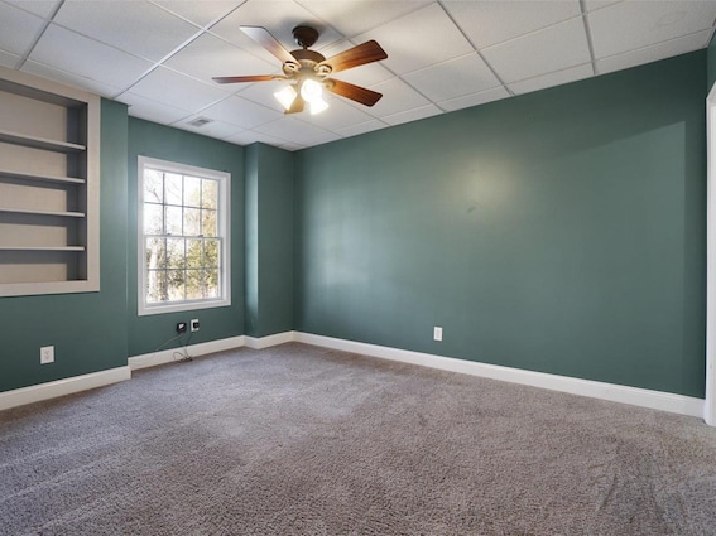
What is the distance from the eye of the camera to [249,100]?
3.38 m

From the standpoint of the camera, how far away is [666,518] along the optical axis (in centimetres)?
163

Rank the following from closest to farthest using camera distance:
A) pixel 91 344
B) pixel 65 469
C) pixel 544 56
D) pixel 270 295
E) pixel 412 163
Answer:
pixel 65 469
pixel 544 56
pixel 91 344
pixel 412 163
pixel 270 295

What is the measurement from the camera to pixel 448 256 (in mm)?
3776

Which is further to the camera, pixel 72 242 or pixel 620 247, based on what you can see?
pixel 72 242

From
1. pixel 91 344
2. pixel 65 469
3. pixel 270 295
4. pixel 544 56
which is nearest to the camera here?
pixel 65 469

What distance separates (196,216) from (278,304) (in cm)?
146

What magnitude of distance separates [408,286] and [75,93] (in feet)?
11.4

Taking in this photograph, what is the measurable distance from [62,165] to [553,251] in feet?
14.2

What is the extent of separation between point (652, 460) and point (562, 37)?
2.61 m

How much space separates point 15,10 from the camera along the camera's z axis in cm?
220

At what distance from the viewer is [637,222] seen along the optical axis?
281 centimetres

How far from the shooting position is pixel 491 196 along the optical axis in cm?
351

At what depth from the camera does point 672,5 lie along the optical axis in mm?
2111

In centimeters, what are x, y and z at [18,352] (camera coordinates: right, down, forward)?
(-265, 66, 298)

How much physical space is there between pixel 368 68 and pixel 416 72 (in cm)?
38

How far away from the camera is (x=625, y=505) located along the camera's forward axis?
1.72 m

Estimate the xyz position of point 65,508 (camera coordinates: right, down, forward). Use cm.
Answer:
(-133, 110, 173)

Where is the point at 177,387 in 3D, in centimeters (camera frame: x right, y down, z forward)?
(-157, 105, 331)

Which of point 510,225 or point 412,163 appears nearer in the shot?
point 510,225

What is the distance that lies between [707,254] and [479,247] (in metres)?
1.61

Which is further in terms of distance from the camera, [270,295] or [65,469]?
[270,295]

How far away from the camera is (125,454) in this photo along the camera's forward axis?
2.20m
